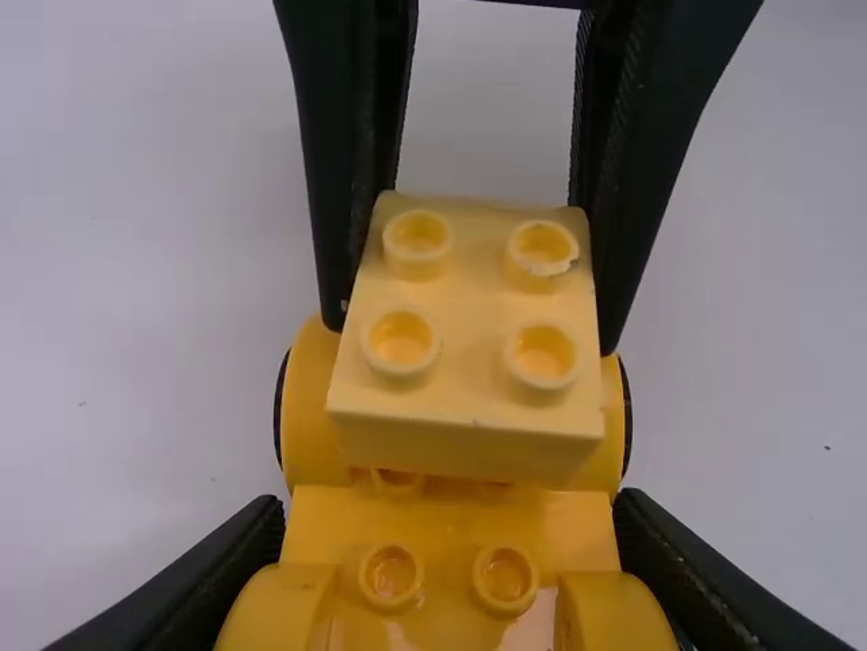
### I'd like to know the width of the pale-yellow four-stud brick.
roughly 33 mm

